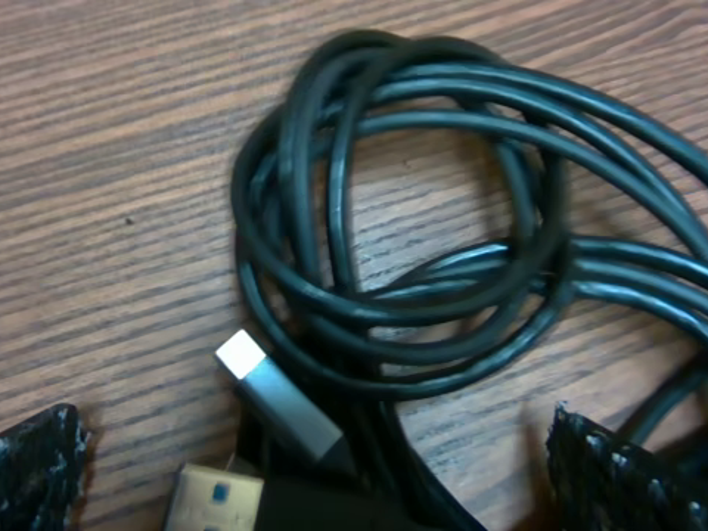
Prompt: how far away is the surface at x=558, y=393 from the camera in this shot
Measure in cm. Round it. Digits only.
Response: 11

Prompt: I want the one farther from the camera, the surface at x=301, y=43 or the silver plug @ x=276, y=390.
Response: surface at x=301, y=43

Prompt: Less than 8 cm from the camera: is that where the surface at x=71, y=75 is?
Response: No.

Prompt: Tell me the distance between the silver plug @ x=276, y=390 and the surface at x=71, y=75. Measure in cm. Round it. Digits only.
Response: 10

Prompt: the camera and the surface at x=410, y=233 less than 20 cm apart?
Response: Yes.

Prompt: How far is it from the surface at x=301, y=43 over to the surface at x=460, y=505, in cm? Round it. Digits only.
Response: 12

